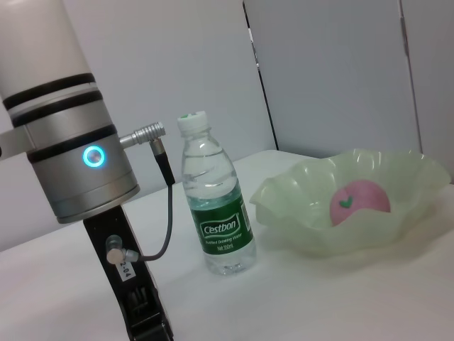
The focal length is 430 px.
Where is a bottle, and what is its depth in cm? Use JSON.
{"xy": [210, 180], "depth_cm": 44.3}
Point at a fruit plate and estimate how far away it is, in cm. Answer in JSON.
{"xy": [292, 200], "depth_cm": 55.8}
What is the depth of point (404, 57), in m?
0.558
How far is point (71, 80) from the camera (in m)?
0.275
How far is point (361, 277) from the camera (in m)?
0.408
